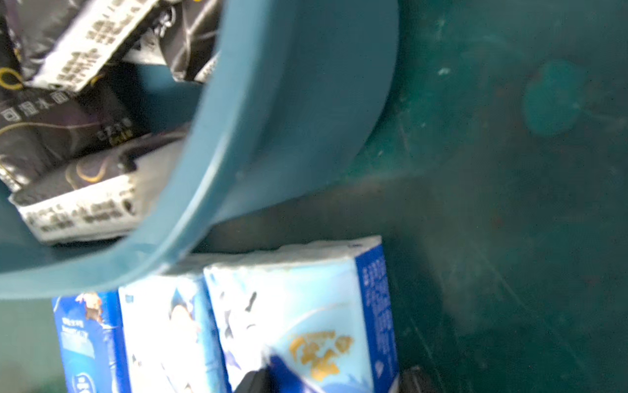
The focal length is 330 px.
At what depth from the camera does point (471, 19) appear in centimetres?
8.1

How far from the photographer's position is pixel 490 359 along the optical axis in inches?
3.22

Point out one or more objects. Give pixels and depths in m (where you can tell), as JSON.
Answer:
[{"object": "blue packet", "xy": [305, 307], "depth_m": 0.077}, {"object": "box", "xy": [305, 70]}]

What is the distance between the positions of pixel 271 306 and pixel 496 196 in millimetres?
61

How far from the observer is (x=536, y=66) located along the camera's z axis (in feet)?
0.246

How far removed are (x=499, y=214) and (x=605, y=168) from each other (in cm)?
2.2

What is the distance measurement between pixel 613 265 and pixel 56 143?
15.7cm

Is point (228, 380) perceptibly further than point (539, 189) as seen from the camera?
Yes

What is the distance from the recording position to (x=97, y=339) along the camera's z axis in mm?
130

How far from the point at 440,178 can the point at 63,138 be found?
119 millimetres

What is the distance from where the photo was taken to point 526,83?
76 millimetres

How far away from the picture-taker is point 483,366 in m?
0.083

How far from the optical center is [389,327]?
3.45 inches

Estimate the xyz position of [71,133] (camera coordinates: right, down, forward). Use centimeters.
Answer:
(-8.1, -2.0, 11.3)

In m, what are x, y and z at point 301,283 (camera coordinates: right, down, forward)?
(-0.003, 0.019, 0.078)

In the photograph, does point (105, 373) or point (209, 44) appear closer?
point (209, 44)

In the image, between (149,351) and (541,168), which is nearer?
(541,168)

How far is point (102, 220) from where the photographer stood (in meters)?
0.083
